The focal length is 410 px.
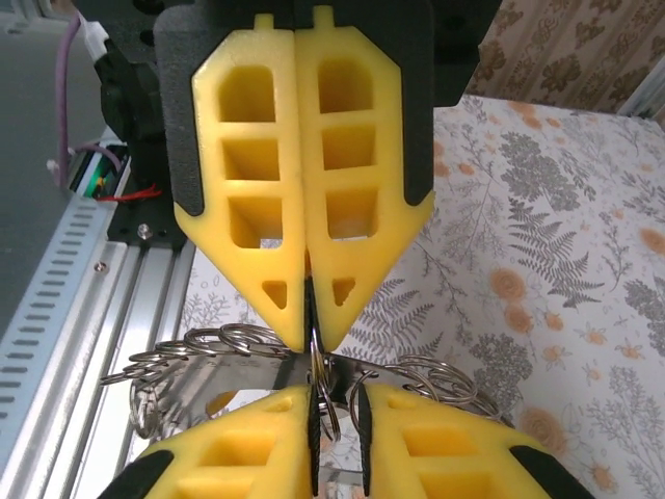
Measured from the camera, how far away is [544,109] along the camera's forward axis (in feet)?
2.15

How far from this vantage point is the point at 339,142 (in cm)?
8.1

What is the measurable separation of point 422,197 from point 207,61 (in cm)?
4.8

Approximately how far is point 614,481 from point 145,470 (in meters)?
0.40

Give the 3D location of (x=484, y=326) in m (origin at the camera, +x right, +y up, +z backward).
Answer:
(0.144, -0.075, -0.392)

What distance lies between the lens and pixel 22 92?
48.7cm

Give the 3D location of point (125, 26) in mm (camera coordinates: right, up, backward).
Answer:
(-49, 52, -94)

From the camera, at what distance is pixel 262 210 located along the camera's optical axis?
3.31 inches

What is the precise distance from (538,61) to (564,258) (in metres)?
0.41

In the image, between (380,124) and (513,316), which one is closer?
(380,124)

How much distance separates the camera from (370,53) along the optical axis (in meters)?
0.08

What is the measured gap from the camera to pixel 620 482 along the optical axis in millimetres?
324

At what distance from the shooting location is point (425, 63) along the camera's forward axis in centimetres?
7.6

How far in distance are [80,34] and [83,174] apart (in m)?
0.28

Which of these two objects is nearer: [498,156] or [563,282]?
[563,282]

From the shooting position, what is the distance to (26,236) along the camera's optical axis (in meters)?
0.37

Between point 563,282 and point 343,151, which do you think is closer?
point 343,151
